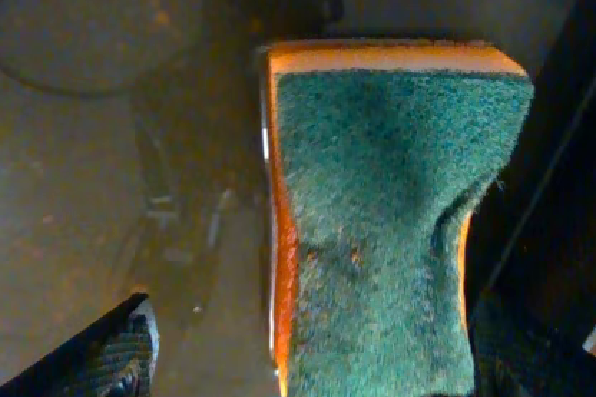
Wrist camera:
Q: please estimate depth for the sponge near [383, 209]
[A] 7.1 cm [B] 10.6 cm [C] 3.1 cm [D] 4.7 cm
A: B
Q: lateral/vertical alignment correction for the sponge near [383, 209]
A: Right: 1.5 cm, up: 1.4 cm
